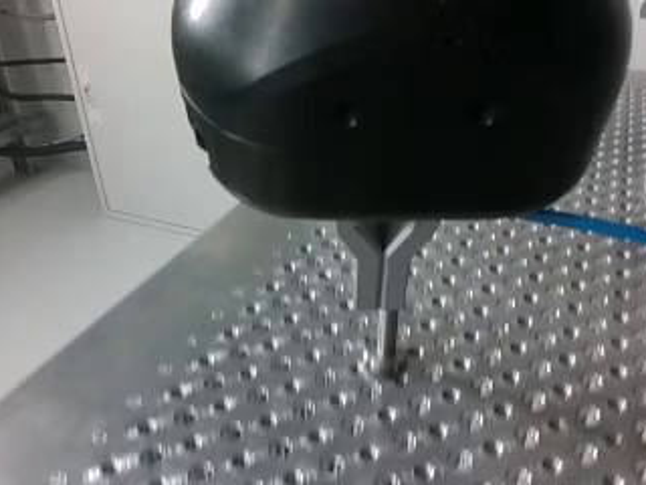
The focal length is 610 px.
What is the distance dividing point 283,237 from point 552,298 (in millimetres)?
147

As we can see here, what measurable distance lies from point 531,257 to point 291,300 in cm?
13.3

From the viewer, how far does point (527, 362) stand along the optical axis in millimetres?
258

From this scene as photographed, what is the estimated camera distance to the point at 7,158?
2013 millimetres

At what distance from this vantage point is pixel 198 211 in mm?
1638

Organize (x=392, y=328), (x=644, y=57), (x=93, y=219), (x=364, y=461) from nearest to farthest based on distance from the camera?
(x=364, y=461), (x=392, y=328), (x=644, y=57), (x=93, y=219)

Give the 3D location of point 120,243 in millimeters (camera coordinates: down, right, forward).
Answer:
(3, -547, 1667)

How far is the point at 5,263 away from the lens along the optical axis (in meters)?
1.59

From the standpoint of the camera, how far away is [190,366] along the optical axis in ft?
0.85

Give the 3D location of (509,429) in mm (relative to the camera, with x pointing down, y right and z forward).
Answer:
(70, 70, 227)

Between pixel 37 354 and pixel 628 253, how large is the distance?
1.25 metres

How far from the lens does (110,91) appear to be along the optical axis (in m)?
1.55

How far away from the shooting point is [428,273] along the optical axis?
1.041ft

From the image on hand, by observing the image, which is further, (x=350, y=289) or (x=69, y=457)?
(x=350, y=289)

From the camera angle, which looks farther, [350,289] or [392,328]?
[350,289]

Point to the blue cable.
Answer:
(644, 235)

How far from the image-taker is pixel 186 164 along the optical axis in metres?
1.57

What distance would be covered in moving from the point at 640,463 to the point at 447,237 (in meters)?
0.16
